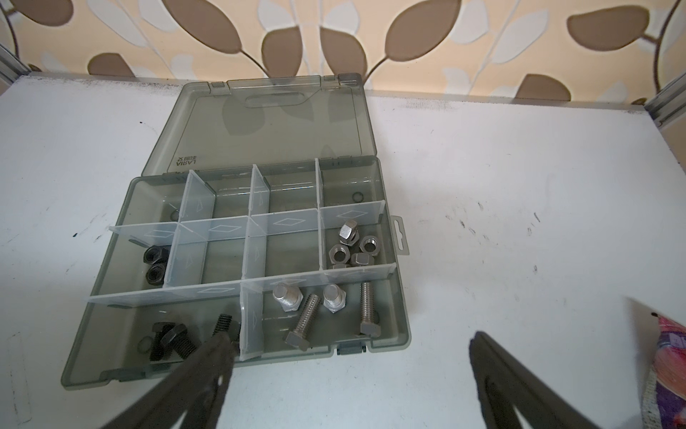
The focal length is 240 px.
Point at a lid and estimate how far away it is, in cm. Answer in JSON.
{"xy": [284, 119], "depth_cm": 39.3}
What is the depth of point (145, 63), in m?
0.440
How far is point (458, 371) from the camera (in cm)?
23.9
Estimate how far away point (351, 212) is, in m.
0.270
